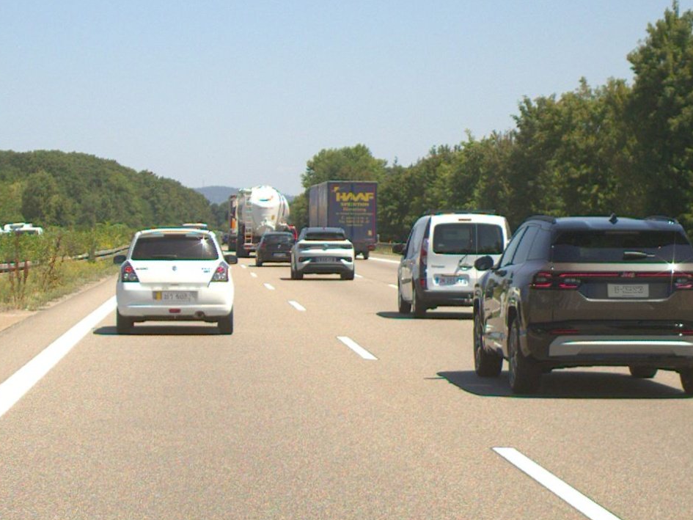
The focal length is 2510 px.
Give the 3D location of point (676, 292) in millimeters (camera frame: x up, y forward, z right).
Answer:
(-275, 21833, 2844)

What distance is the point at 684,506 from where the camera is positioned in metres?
14.2

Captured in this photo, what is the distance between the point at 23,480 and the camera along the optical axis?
50.0 ft

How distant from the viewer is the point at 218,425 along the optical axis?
64.0 ft

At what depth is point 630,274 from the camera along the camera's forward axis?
21635 mm

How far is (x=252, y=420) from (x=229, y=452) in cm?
272

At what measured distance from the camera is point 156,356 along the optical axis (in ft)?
96.4

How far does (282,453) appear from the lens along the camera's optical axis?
56.0 feet

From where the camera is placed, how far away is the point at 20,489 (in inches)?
581

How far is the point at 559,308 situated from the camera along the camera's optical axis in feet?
71.8

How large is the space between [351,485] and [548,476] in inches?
54.4

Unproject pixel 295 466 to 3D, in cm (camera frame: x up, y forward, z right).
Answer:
(-132, 1616, -32)

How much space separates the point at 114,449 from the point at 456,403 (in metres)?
5.45

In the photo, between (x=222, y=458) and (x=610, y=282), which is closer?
(x=222, y=458)

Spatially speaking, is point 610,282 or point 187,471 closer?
point 187,471

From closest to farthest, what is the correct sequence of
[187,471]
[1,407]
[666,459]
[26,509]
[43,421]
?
[26,509] → [187,471] → [666,459] → [43,421] → [1,407]

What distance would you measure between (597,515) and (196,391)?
10.4 metres

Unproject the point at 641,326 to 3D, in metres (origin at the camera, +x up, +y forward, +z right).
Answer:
(-0.56, 21.68, 2.52)

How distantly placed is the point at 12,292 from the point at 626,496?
3286cm

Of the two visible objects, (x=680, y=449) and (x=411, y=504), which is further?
(x=680, y=449)

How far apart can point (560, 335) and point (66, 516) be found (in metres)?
9.37

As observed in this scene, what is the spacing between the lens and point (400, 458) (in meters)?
16.9

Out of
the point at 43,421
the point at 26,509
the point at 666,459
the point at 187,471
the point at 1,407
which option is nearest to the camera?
the point at 26,509
